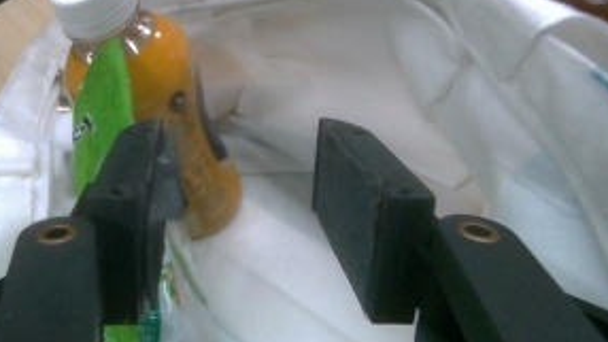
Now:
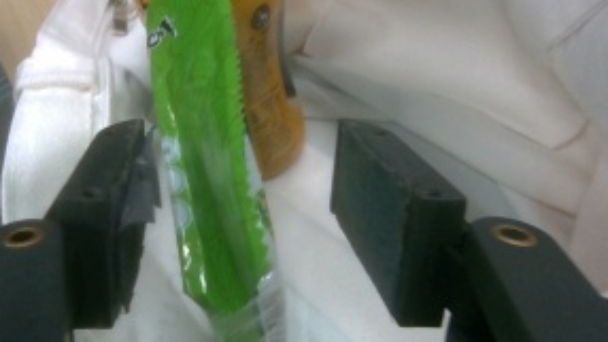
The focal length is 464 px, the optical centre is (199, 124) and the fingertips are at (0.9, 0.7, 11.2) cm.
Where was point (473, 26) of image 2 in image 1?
[377, 84]
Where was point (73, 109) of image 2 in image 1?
[14, 196]
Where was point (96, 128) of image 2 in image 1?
[36, 212]
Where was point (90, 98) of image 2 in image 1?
[30, 184]
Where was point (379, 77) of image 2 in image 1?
[304, 132]
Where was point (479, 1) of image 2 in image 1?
[380, 61]
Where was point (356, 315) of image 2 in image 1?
out of view
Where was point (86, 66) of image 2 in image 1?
[27, 153]
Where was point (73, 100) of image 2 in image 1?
[14, 188]
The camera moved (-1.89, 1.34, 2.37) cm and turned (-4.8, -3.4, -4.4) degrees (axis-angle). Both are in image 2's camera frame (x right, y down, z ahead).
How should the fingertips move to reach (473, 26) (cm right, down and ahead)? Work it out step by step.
Same point in image 1: (377, 84)
Lens distortion: small
Without the rotation = (377, 84) rotated by (4.8, 3.4, 4.4) degrees = (415, 58)
Disparity in x = 415 - 473 = -58 px
Pixels from centre = 415 - 199 = 216 px
Depth = (focal length · move right - pixels from centre · move ahead) / disparity = (464 · (-1.89) - 216 · 2.37) / (-58) = (-876.96 - 511.92) / (-58) = -1388.88 / (-58) = 23.9 cm
Right of the camera = (x - centre x) · depth / focal length = (473 - 199) · 23.9 / 464 = 14.1 cm
Down from the camera = (y - centre y) · depth / focal length = (26 - 124) · 23.9 / 464 = -5.0 cm
From the fingertips = (right, down, depth) - fingertips = (14.1, -5.0, 23.9) - (0.9, 0.7, 11.2) = (13.2, -5.7, 12.7) cm
Would the fingertips close on that exact spot? no
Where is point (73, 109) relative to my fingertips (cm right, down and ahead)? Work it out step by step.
Same point in image 1: (14, 196)
Lens distortion: small
Without the rotation = (14, 196) rotated by (4.8, 3.4, 4.4) degrees = (43, 143)
Disparity in y = 143 - 109 = 34 px
Pixels from centre = 143 - 124 = 19 px
Depth = (focal length · move down - pixels from centre · move ahead) / disparity = (464 · 1.34 - 19 · 2.37) / 34 = (621.76 - 45.03) / 34 = 576.73 / 34 = 17.0 cm
Right of the camera = (x - centre x) · depth / focal length = (73 - 199) · 17.0 / 464 = -4.6 cm
Down from the camera = (y - centre y) · depth / focal length = (109 - 124) · 17.0 / 464 = -0.5 cm
From the fingertips = (right, down, depth) - fingertips = (-4.6, -0.5, 17.0) - (0.9, 0.7, 11.2) = (-5.5, -1.2, 5.8) cm
Would the fingertips close on that exact spot? no
